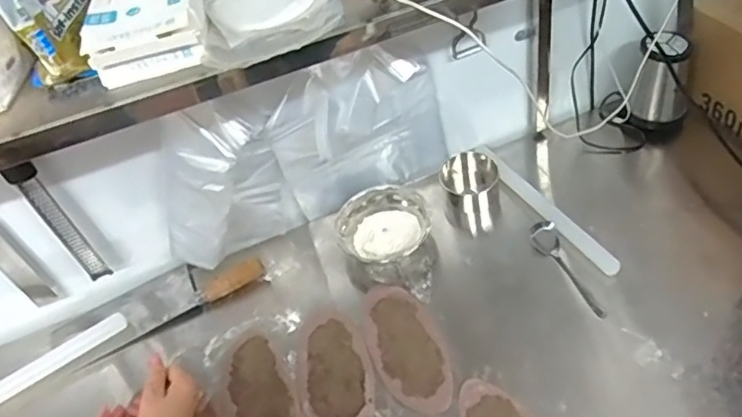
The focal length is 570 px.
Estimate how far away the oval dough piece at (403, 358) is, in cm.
76.5
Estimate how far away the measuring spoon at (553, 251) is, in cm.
82.5
